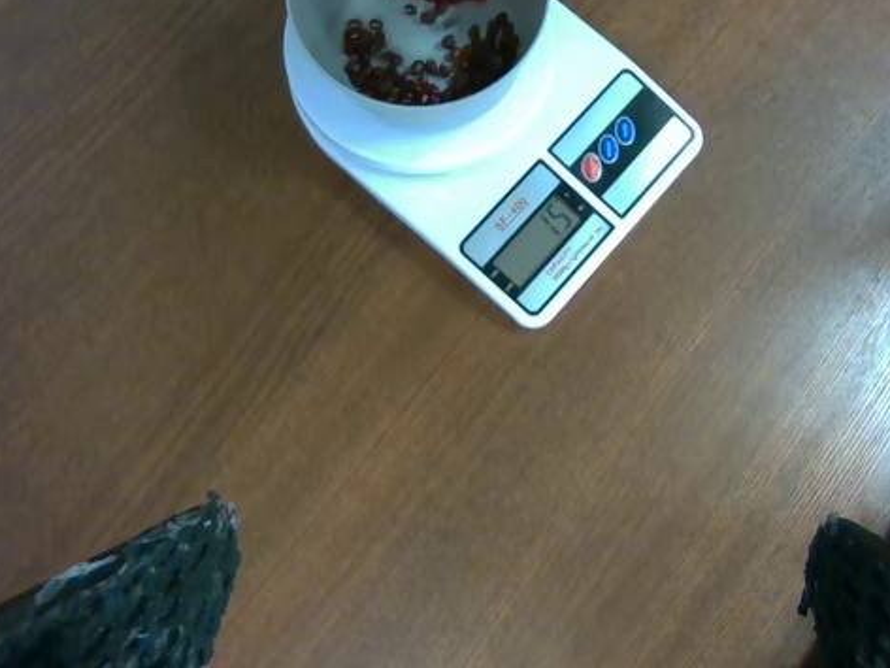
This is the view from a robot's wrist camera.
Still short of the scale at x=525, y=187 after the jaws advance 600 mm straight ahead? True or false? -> False.
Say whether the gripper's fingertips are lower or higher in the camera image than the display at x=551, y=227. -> Lower.
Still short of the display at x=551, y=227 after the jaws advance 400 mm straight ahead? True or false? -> False.
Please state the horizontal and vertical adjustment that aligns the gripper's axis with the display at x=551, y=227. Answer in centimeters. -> Right 1.0 cm, down 2.4 cm.
